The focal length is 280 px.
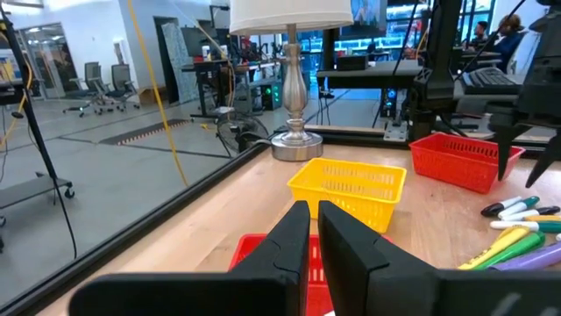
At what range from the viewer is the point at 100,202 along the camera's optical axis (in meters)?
2.303

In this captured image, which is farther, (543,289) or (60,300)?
(60,300)

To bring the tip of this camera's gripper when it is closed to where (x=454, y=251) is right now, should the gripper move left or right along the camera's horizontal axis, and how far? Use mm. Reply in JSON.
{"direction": "right", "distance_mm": 203}

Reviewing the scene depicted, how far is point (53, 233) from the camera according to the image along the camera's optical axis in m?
1.957

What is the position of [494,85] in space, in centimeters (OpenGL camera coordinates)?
(67.4, 23.9, -89.3)

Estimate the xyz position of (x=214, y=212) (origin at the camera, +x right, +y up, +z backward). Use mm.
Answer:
(-113, -86, -470)

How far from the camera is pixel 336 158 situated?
66.8 centimetres

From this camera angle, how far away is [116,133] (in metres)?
4.368

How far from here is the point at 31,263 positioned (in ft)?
5.454

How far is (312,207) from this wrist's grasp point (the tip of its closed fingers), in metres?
0.320

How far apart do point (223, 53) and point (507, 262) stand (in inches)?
171.75

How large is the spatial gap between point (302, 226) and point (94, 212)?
2559 millimetres

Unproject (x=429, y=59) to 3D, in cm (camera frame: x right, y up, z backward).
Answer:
(30.8, 21.3, -59.2)

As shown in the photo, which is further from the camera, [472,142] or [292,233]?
[472,142]

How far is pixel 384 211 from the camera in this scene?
37.5cm

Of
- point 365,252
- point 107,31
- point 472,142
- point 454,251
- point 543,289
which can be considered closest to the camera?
point 543,289

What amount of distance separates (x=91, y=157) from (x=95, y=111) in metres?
2.616

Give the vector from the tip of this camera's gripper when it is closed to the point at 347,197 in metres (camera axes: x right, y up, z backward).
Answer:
(0.079, -0.032, -0.280)

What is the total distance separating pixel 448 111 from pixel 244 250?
0.571 m

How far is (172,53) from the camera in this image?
5222mm

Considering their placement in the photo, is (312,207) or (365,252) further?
(312,207)

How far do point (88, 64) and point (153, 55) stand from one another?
48.44 inches

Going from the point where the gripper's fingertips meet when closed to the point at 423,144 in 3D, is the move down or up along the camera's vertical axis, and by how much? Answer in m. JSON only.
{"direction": "up", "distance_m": 0.053}

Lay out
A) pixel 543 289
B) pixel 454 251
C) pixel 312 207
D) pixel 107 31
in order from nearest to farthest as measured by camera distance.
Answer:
pixel 543 289
pixel 454 251
pixel 312 207
pixel 107 31

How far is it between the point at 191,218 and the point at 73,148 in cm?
425.4

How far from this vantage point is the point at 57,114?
516.2 centimetres

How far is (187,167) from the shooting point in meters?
2.927
